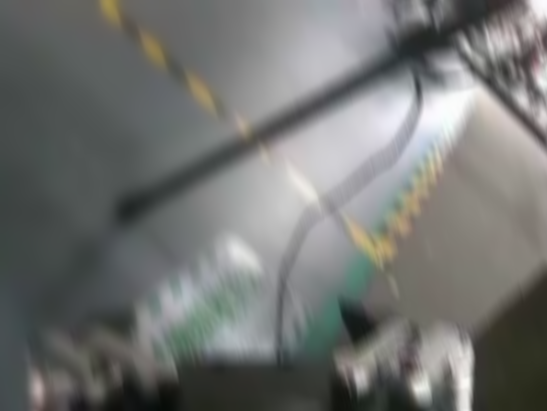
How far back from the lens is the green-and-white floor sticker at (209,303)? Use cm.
69.6 cm
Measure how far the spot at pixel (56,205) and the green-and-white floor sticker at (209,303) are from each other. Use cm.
26.8 cm
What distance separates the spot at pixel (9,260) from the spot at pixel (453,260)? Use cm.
110.0 cm
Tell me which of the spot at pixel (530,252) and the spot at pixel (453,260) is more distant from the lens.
the spot at pixel (530,252)
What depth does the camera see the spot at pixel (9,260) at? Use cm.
55.0 cm
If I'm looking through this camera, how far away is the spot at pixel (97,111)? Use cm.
88.0 cm
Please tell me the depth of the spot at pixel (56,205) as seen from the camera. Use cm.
65.7 cm
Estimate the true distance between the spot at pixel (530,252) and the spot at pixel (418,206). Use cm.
55.8 cm
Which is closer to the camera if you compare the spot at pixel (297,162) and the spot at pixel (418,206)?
the spot at pixel (297,162)
